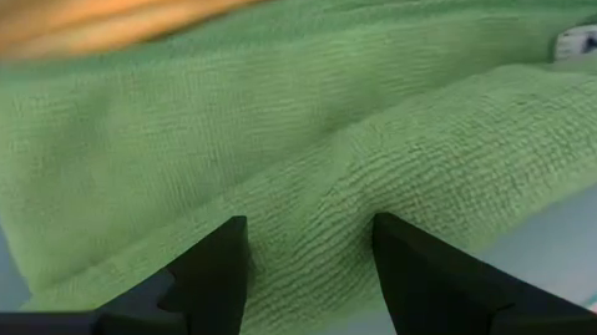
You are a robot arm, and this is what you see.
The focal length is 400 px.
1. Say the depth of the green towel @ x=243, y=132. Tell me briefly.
The green towel @ x=243, y=132 is at a depth of 13.5 centimetres.
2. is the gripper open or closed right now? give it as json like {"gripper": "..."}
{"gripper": "open"}
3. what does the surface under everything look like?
it's a smooth, pale grey surface, mostly covered up in this view.
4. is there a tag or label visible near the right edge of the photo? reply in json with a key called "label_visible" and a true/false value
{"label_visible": true}
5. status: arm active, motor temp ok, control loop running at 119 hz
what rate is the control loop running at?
119 hz
